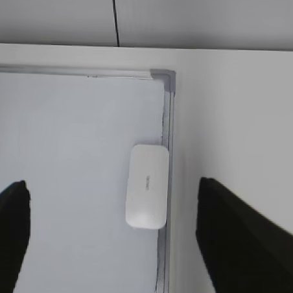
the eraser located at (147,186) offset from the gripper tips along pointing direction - 32.5 cm
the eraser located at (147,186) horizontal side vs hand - right
